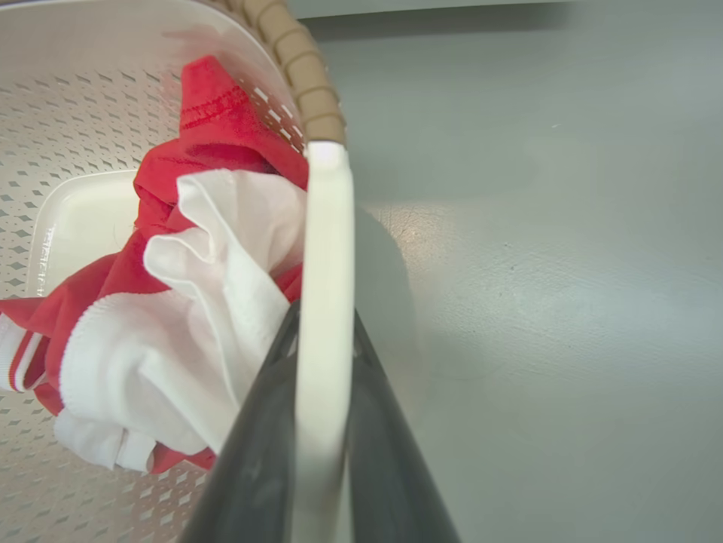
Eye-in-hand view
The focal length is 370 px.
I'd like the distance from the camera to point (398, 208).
I'd estimate 237 mm.
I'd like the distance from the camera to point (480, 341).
I'd estimate 224 mm.
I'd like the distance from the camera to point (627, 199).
I'd estimate 220 mm.
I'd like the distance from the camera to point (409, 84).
I'd estimate 260 mm.
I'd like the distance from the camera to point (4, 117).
I'd estimate 209 mm.
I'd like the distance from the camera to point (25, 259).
I'd estimate 245 mm.
